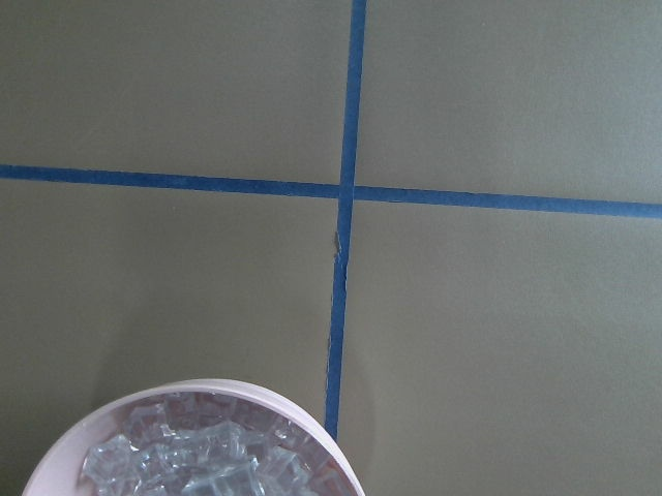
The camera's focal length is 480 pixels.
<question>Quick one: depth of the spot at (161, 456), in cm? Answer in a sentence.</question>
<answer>The camera sees the spot at (161, 456) at a depth of 30.1 cm.</answer>
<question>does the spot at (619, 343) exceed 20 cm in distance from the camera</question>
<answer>Yep.</answer>
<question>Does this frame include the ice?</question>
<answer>Yep.</answer>
